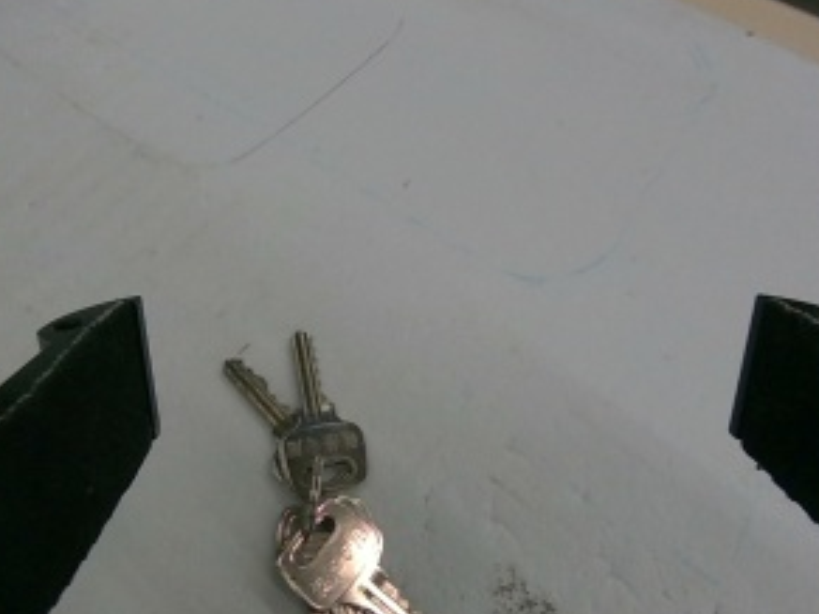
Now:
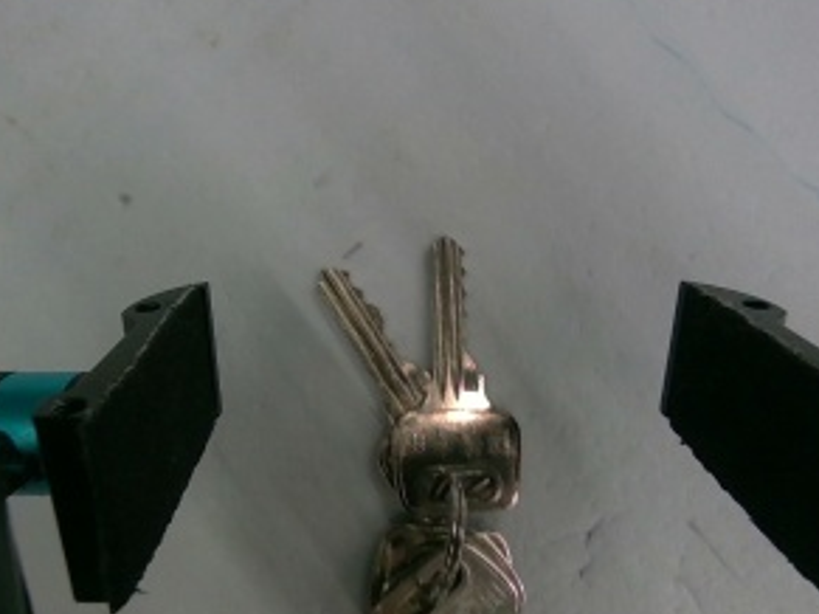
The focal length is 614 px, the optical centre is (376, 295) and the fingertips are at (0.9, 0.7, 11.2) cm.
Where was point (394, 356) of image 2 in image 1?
[276, 402]
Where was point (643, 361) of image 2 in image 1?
[436, 383]
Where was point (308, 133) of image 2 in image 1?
[211, 290]
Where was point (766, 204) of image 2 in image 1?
[489, 287]
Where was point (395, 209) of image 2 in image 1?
[268, 322]
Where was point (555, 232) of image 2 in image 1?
[367, 319]
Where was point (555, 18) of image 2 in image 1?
[347, 215]
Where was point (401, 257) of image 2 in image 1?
[274, 347]
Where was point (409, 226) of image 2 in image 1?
[277, 330]
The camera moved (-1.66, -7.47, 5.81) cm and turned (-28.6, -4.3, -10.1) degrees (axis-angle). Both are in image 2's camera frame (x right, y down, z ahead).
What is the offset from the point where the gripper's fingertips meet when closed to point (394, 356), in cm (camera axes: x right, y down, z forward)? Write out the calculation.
Same point in image 1: (276, 402)
Lens distortion: small
Without the rotation = (276, 402) rotated by (28.6, 4.3, 10.1) degrees = (330, 73)
Parallax in y = 73 - 356 = -283 px
Pixels from centre = 73 - 295 = -222 px
Depth = (focal length × move down - pixels from centre × move ahead) / parallax = (614 × (-7.47) - (-222) × 5.81) / (-283) = (-4586.58 - (-1289.82)) / (-283) = -3296.76 / (-283) = 11.6 cm
Right of the camera = (x - centre x) × depth / focal length = (394 - 376) × 11.6 / 614 = 0.3 cm
Down from the camera = (y - centre y) × depth / focal length = (356 - 295) × 11.6 / 614 = 1.2 cm
Offset = (right, down, depth) - fingertips = (0.3, 1.2, 11.6) - (0.9, 0.7, 11.2) = (-0.6, 0.5, 0.4) cm
Between the fingers? yes
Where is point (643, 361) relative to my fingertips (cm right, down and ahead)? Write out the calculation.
Same point in image 1: (436, 383)
Lens distortion: small
Without the rotation = (436, 383) rotated by (28.6, 4.3, 10.1) degrees = (499, 82)
Parallax in y = 82 - 361 = -279 px
Pixels from centre = 82 - 295 = -213 px
Depth = (focal length × move down - pixels from centre × move ahead) / parallax = (614 × (-7.47) - (-213) × 5.81) / (-279) = (-4586.58 - (-1237.53)) / (-279) = -3349.05 / (-279) = 12.0 cm
Right of the camera = (x - centre x) × depth / focal length = (643 - 376) × 12.0 / 614 = 5.2 cm
Down from the camera = (y - centre y) × depth / focal length = (361 - 295) × 12.0 / 614 = 1.3 cm
Offset = (right, down, depth) - fingertips = (5.2, 1.3, 12.0) - (0.9, 0.7, 11.2) = (4.3, 0.6, 0.8) cm
Between the fingers? maybe
